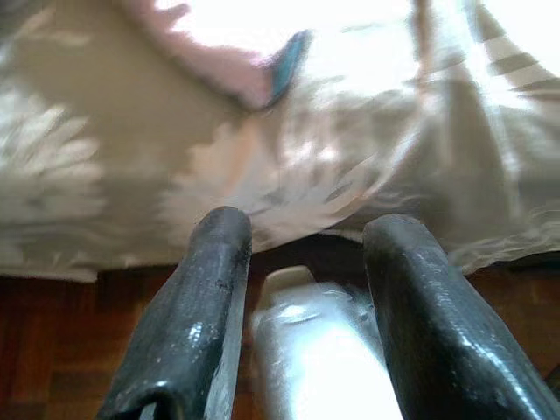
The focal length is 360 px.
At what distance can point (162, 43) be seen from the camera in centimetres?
17.9

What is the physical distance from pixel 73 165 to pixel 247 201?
0.330ft

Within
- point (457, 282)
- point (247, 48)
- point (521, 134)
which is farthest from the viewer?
point (521, 134)

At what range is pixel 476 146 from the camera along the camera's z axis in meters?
0.215

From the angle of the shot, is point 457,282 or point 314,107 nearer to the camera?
point 457,282

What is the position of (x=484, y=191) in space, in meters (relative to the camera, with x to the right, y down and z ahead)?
(0.135, -0.012, 0.231)

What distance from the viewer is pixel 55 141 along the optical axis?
0.192m

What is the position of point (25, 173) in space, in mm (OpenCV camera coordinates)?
(-146, -21, 202)

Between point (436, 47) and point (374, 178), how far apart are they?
84 millimetres

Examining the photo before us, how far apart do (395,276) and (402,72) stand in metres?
0.164

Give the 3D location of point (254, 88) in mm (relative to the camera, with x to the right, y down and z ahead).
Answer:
(-15, -66, 193)

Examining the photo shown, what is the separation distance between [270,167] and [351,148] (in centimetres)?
4.9

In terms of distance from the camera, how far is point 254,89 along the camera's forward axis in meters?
0.194

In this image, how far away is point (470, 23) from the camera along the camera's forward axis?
213 mm

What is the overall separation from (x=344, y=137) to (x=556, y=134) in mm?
135

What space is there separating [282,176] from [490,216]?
15.2cm

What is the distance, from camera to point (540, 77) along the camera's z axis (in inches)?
8.40

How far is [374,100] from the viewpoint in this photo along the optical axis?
0.203 m

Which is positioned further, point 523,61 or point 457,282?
point 523,61

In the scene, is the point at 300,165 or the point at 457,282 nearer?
the point at 457,282

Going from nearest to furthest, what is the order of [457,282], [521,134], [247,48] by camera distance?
[457,282] < [247,48] < [521,134]

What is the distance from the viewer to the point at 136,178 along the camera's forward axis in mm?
207

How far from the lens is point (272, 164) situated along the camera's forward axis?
21.2 cm
